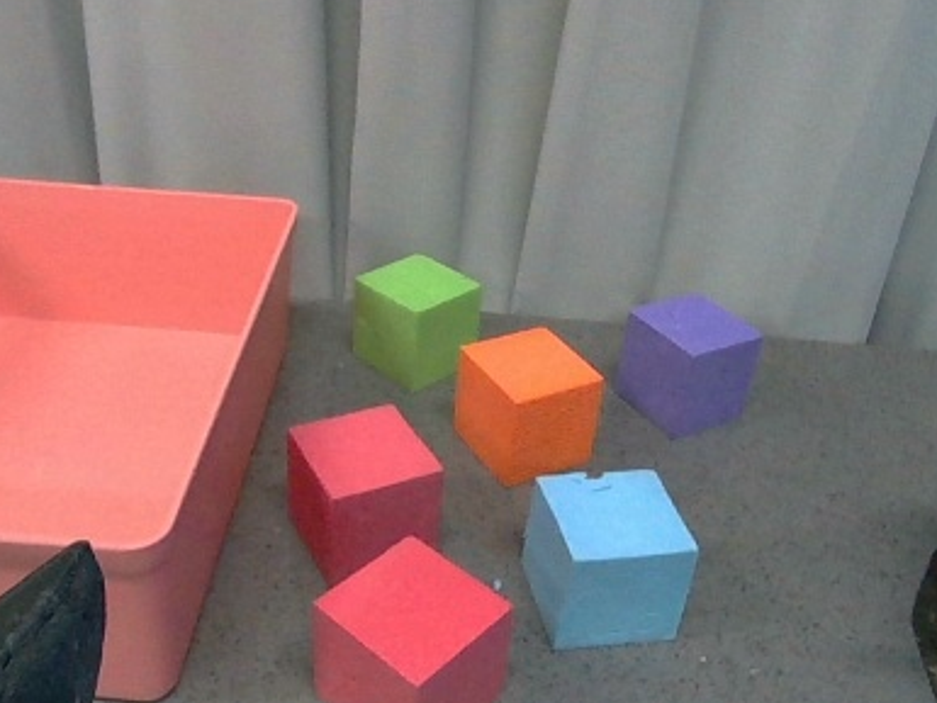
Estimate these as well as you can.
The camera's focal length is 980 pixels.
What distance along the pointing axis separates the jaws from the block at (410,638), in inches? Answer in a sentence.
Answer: In the pointing direction, the distance still to close between the jaws and the block at (410,638) is 8.2 in.
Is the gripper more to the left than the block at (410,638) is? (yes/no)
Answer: No.
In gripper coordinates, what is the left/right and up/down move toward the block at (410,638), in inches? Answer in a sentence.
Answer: It's 0.4 in to the left and 8.1 in down in the gripper's frame.
